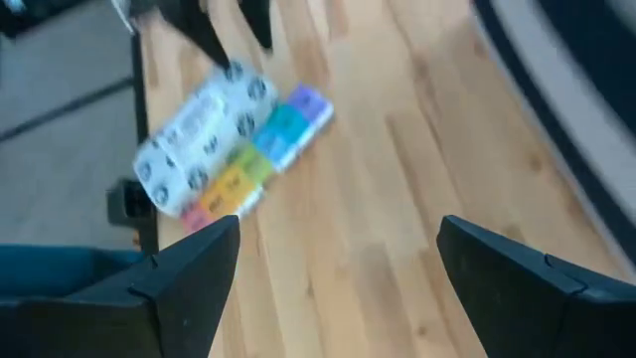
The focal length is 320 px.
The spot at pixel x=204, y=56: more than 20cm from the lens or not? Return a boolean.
True
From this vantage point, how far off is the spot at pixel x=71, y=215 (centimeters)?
Approximately 135cm
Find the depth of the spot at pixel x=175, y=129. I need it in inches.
Approximately 16in
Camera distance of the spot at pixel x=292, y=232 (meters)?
Approximately 0.38m
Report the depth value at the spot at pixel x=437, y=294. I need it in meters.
Approximately 0.32m
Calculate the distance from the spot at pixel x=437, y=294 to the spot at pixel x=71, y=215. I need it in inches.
Approximately 61in
